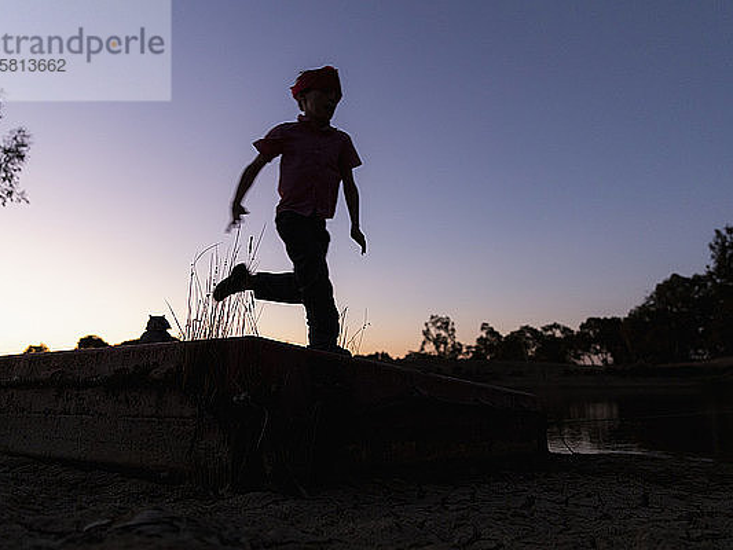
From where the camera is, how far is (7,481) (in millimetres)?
2295

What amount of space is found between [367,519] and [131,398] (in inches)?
43.2

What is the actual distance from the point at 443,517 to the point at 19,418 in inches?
83.9

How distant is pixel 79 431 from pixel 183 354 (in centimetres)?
79

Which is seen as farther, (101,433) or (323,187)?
(323,187)

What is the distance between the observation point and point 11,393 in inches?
116

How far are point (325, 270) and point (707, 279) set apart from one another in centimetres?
7162

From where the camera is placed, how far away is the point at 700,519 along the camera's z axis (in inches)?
88.9

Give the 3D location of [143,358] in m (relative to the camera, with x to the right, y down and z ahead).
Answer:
(-0.88, 0.33, 2.32)

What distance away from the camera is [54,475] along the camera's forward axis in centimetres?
250

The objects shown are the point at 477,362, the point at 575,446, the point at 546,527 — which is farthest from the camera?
the point at 477,362

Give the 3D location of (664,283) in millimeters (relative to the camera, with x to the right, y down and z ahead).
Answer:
(35255, 1028, 67815)

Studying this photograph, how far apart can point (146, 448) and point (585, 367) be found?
34.5 m

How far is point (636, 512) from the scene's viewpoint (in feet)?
7.79

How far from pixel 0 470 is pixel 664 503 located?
2.91 m

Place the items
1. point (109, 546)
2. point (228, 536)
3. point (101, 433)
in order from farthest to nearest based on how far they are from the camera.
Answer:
point (101, 433) > point (228, 536) > point (109, 546)

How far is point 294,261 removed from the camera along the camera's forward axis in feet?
10.9

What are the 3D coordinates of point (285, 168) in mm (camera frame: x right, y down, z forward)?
(-485, -639, 3476)

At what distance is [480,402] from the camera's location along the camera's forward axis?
3418 mm

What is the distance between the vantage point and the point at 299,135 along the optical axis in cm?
350

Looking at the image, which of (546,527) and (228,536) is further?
(546,527)

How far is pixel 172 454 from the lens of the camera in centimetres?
225

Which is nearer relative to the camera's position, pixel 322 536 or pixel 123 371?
pixel 322 536
